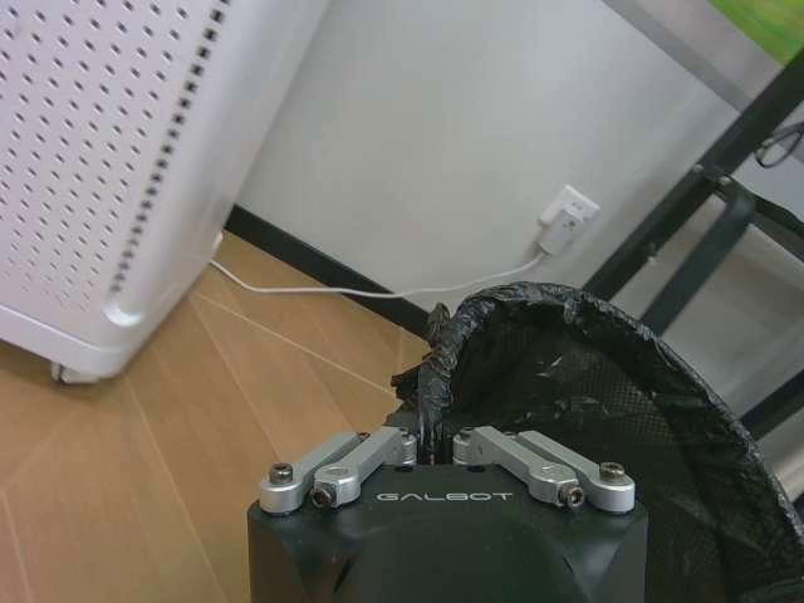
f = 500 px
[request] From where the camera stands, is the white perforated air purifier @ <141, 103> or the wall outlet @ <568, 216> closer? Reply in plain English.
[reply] Weighing the white perforated air purifier @ <141, 103> against the wall outlet @ <568, 216> for camera distance, the nearer is the white perforated air purifier.
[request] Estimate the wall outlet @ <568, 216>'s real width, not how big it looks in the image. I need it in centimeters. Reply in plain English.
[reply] The wall outlet @ <568, 216> has a width of 8.1 centimeters.
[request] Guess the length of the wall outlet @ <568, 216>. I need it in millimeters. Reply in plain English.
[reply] Taking its longest dimension, the wall outlet @ <568, 216> measures about 120 millimeters.
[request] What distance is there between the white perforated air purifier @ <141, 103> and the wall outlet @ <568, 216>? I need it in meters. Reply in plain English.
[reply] Between the white perforated air purifier @ <141, 103> and the wall outlet @ <568, 216>, the distance is 0.750 meters.
